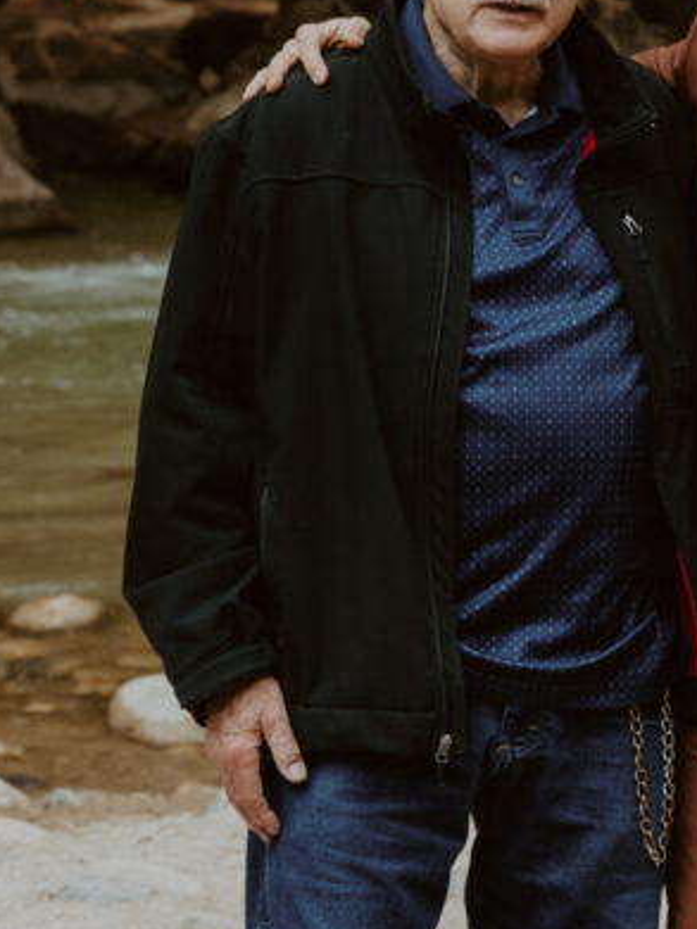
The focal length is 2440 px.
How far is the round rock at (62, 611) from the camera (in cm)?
839.1
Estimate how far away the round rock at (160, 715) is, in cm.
713.3
